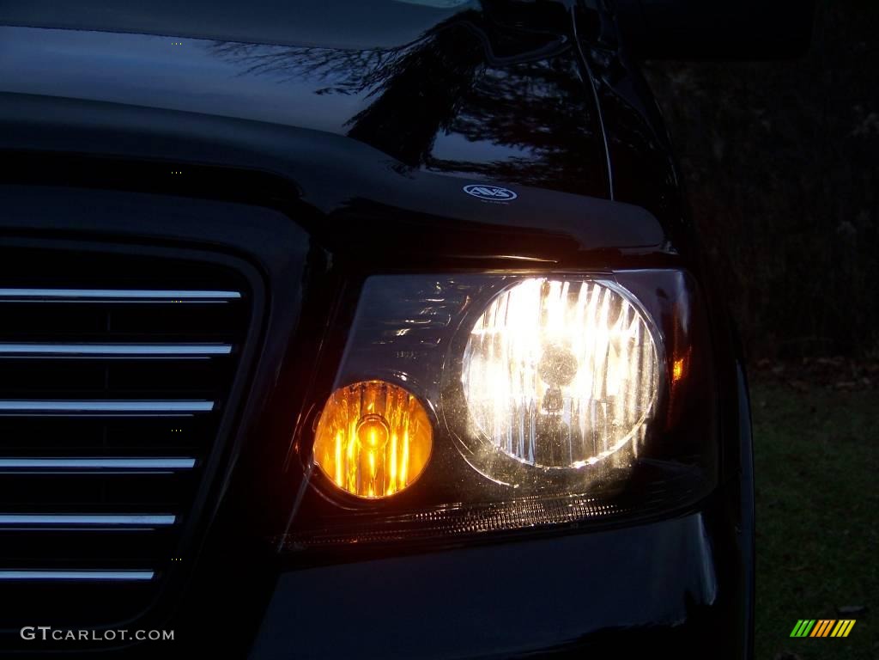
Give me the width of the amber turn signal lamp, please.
Approximately 0.4 feet.
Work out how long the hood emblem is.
Approximately 0.2 feet.
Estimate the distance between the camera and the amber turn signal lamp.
Approximately 5.3 feet.
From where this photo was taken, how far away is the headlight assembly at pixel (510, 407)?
Approximately 5.4 feet.
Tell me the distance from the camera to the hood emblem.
Approximately 5.5 feet.
